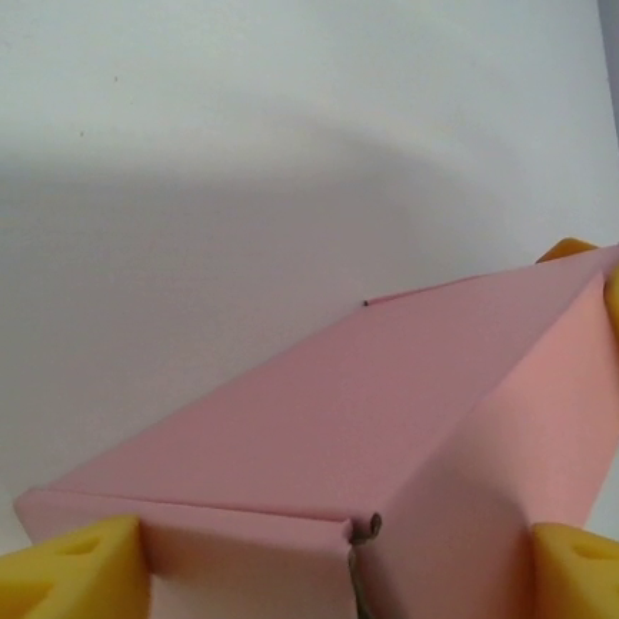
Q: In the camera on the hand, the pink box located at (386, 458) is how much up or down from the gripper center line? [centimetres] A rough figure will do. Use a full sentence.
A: The TCP, moving up or down in the tool frame to center on the pink box, needs to go 2 cm up.
